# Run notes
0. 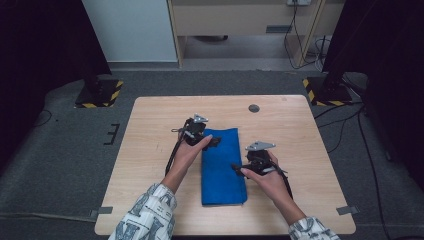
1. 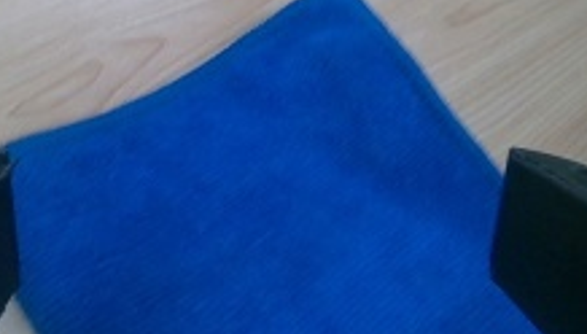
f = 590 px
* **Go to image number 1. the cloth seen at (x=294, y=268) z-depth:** 18 cm.
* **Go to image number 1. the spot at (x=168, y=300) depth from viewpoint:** 16 cm.
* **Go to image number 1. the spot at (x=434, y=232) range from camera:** 20 cm.
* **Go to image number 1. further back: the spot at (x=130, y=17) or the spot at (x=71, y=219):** The spot at (x=130, y=17).
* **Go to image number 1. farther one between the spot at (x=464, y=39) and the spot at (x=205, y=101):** The spot at (x=464, y=39).
